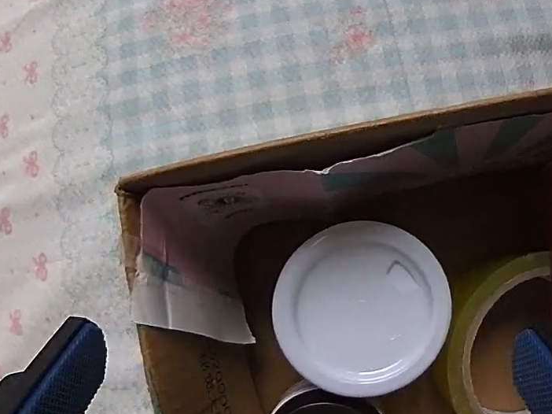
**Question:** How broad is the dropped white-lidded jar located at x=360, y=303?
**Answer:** Just about 6.8 cm.

